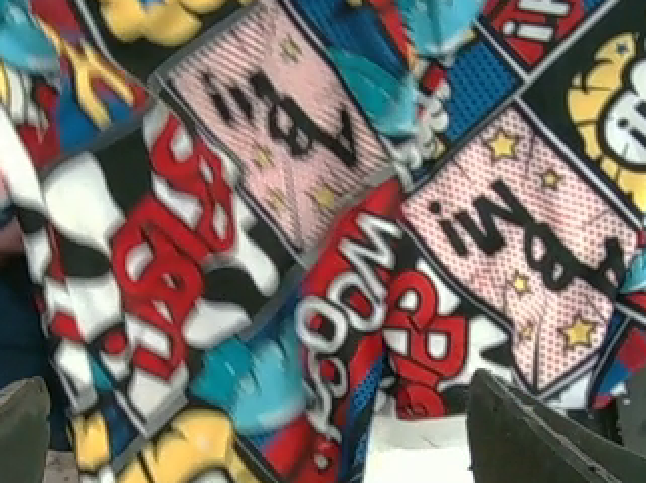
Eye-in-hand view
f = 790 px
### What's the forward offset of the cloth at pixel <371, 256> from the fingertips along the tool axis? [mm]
The cloth at pixel <371, 256> is 192 mm ahead.

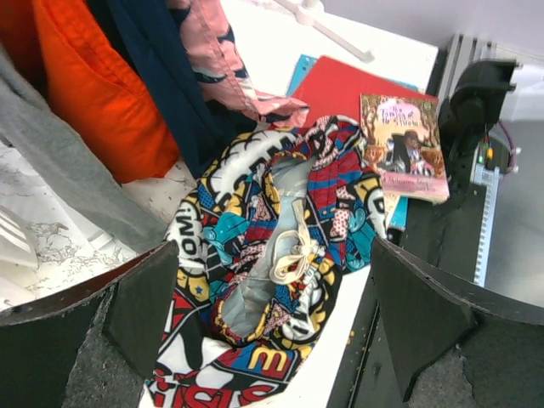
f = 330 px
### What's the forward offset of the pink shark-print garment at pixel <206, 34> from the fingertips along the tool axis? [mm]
The pink shark-print garment at pixel <206, 34> is 265 mm ahead.

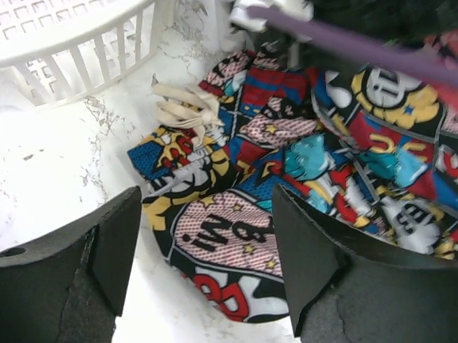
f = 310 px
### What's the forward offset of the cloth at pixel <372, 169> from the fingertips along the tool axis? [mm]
The cloth at pixel <372, 169> is 132 mm ahead.

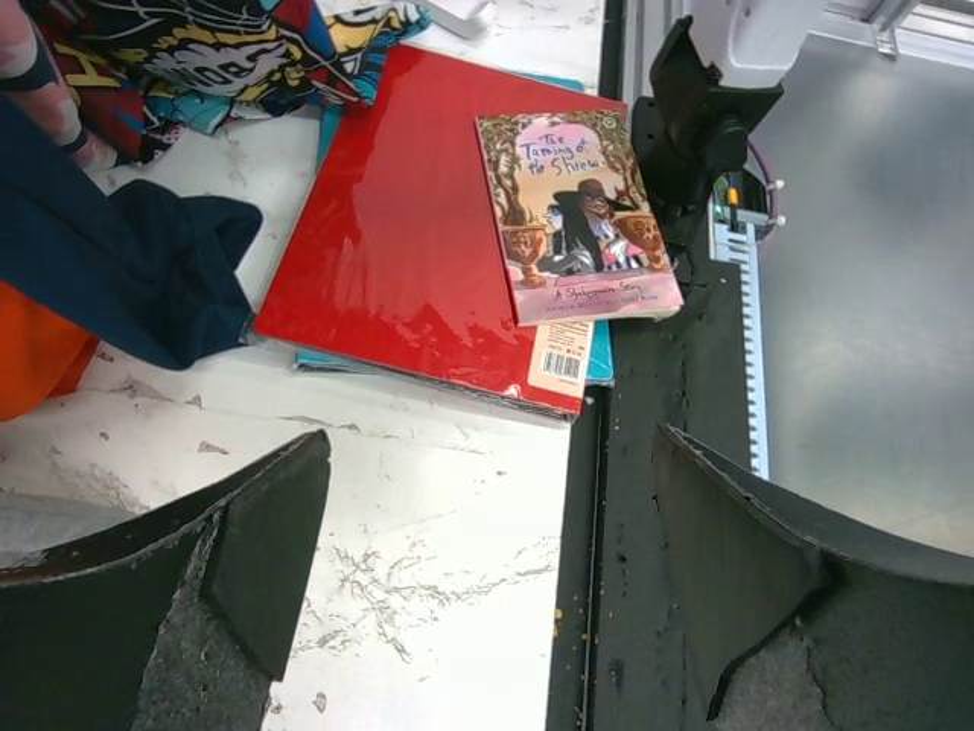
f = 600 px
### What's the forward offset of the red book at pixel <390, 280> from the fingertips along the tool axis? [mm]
The red book at pixel <390, 280> is 246 mm ahead.

